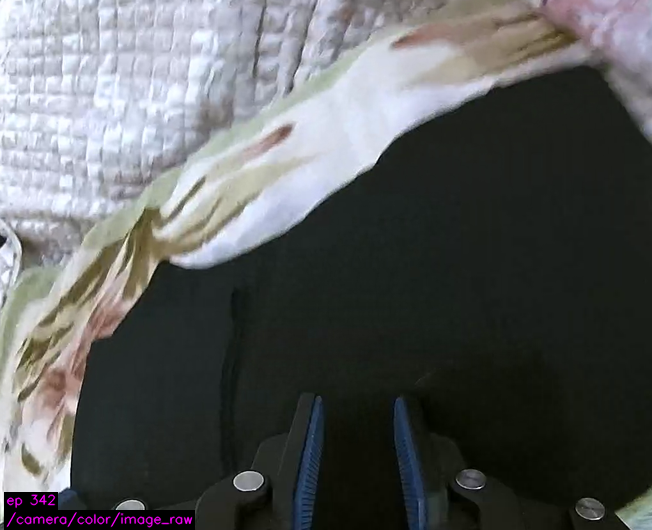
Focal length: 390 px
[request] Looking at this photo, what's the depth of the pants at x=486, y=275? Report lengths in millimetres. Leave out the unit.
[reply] 126
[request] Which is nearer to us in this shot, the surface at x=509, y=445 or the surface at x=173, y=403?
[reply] surface at x=509, y=445
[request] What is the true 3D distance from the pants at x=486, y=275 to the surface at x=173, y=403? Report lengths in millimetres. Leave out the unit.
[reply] 174
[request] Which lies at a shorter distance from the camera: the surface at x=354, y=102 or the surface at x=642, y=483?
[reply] surface at x=642, y=483
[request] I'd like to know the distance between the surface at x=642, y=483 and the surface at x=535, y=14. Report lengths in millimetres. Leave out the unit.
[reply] 365
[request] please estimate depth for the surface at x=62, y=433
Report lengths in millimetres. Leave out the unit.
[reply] 298
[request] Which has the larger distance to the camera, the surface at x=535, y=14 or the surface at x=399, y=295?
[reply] surface at x=535, y=14
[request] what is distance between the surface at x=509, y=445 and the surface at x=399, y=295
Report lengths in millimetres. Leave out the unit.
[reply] 69
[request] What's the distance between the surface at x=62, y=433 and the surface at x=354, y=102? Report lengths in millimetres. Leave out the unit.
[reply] 416
